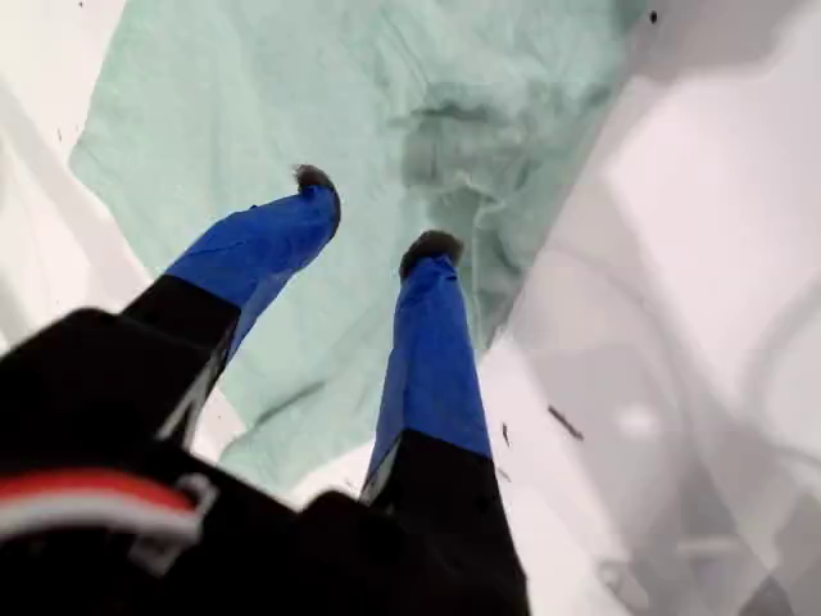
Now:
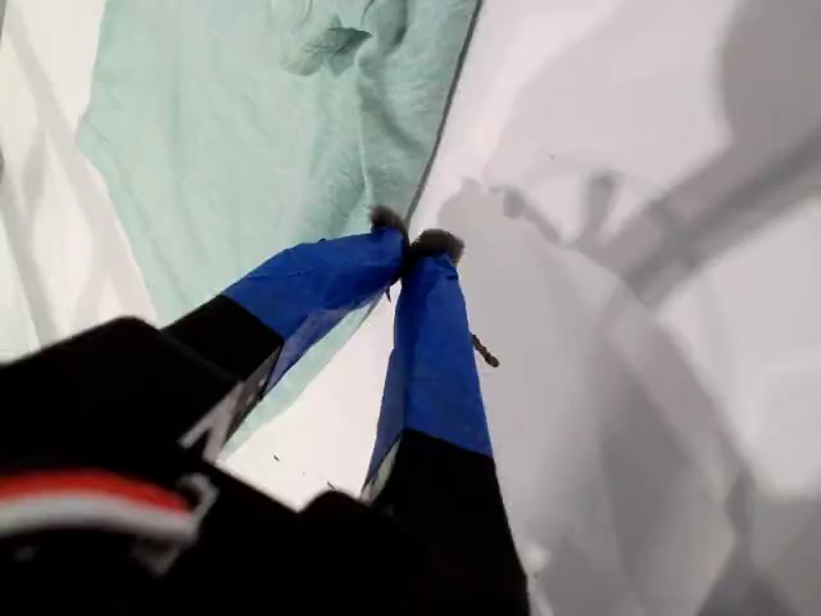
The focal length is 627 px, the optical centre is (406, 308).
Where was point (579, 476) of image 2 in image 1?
[661, 519]
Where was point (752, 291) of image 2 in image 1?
[812, 402]
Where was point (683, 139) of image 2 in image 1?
[764, 289]
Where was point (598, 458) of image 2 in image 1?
[679, 507]
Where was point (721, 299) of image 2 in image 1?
[788, 405]
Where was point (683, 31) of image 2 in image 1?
[769, 213]
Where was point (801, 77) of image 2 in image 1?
out of view
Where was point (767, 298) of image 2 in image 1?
out of view
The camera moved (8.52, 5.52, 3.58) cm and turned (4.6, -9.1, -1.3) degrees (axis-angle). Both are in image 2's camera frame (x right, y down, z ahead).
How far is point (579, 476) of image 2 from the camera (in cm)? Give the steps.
Match in image 1: (661, 519)
Lens distortion: small
Without the rotation = (661, 519) rotated by (-4.6, 9.1, 1.3) degrees = (791, 605)
Disparity in x = 791 - 579 = 212 px
Pixels from centre = 791 - 406 = 385 px
Depth = (focal length × move right - pixels from centre × move ahead) / disparity = (627 × 8.52 - 385 × 3.58) / 212 = (5342.04 - 1378.3) / 212 = 3963.74 / 212 = 18.7 cm
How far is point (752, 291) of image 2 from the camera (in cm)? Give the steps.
Match in image 1: (812, 402)
Lens distortion: small
Without the rotation = (812, 402) rotated by (-4.6, 9.1, 1.3) degrees = (977, 482)
Disparity in x = 977 - 752 = 225 px
Pixels from centre = 977 - 406 = 571 px
Depth = (focal length × move right - pixels from centre × move ahead) / disparity = (627 × 8.52 - 571 × 3.58) / 225 = (5342.04 - 2044.18) / 225 = 3297.86 / 225 = 14.7 cm
